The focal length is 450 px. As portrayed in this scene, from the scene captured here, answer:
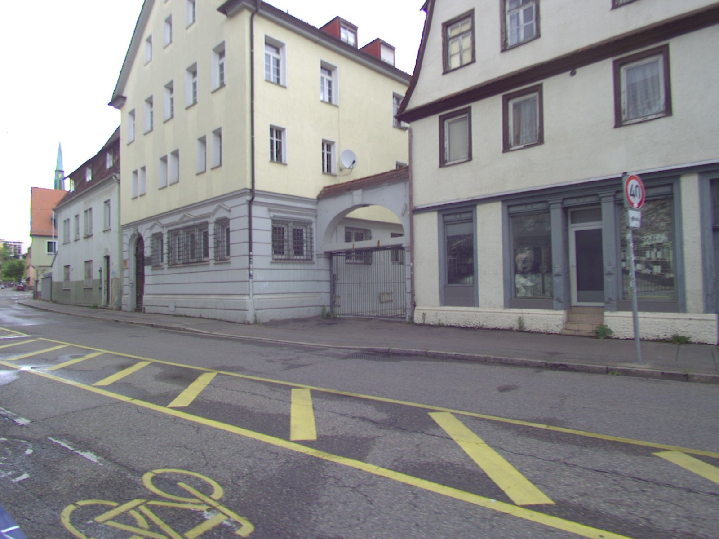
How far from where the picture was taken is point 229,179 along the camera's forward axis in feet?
52.1

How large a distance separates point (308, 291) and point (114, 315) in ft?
37.7

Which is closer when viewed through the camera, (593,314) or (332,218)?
(593,314)

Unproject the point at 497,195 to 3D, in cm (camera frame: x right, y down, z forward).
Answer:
(379, -199, 1267)

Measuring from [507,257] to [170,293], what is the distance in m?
14.2

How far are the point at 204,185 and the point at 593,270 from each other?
530 inches

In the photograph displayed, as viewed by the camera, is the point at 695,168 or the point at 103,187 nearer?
the point at 695,168

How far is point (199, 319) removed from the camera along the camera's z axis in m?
17.3

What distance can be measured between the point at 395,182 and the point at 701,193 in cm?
789

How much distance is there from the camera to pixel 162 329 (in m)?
15.2

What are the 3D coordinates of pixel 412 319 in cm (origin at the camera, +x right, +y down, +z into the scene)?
(202, 186, 1753)

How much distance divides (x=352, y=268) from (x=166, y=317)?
8355 mm

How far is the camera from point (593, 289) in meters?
11.7

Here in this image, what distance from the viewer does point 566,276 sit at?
11.6 m

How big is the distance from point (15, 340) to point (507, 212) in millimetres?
14401

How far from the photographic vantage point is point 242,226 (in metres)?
15.5

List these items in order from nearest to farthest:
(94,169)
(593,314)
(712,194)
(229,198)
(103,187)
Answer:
(712,194) → (593,314) → (229,198) → (103,187) → (94,169)

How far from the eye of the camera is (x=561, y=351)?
9414 mm

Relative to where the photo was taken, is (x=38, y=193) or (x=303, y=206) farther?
(x=38, y=193)

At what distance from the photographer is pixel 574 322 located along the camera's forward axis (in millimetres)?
11671

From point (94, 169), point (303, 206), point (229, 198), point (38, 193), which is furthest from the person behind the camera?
point (38, 193)

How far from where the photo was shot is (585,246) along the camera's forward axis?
1180cm

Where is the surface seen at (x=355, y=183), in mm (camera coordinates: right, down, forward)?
(-169, -3107, 16600)
